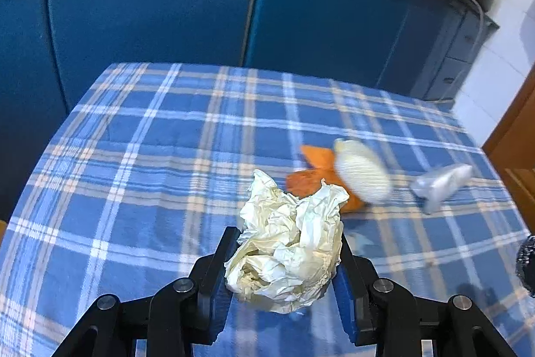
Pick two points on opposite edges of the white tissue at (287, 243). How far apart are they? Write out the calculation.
Physical size: about 3.9 cm
Opposite edges: (243, 230), (339, 259)
Size in the image = sqrt((339 - 243)^2 + (259 - 230)^2) = 100 px
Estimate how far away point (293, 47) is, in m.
0.560
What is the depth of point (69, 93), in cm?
36.2
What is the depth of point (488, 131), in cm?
112.6
